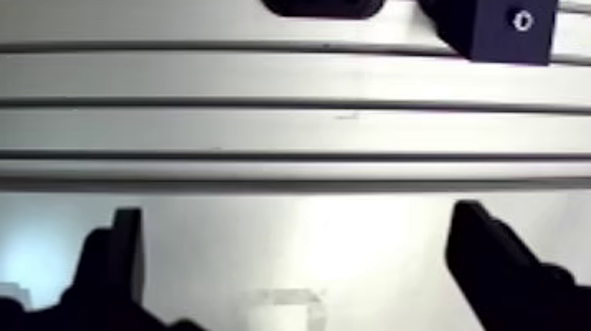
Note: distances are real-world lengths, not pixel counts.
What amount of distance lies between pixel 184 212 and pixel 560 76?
377 millimetres

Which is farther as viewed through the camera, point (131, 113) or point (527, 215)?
point (527, 215)

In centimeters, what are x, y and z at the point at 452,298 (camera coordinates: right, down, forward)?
(17.0, 14.1, 65.5)

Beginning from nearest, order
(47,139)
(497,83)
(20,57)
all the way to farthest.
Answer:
(20,57) < (47,139) < (497,83)

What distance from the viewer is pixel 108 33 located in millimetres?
494

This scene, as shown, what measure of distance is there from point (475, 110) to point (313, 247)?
199 millimetres

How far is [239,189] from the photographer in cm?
56.4

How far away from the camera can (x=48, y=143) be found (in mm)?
527

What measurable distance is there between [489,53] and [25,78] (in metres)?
0.380

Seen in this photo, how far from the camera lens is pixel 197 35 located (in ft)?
1.661

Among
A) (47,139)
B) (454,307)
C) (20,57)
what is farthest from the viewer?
(454,307)

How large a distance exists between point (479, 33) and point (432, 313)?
320mm

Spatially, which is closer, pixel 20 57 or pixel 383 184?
pixel 20 57

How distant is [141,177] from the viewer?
0.555 meters

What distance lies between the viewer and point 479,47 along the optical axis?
0.470 metres

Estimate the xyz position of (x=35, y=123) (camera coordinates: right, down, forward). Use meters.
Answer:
(-0.224, -0.036, 0.518)

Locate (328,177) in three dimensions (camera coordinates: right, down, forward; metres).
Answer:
(0.030, 0.011, 0.582)

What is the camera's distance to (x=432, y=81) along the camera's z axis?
0.554 m

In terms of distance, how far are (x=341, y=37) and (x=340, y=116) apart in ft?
0.233

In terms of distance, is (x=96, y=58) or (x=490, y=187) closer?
(x=96, y=58)

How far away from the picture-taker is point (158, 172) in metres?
0.556

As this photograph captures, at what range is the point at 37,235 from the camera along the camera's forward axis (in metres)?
0.551

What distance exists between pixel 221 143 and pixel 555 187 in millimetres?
342
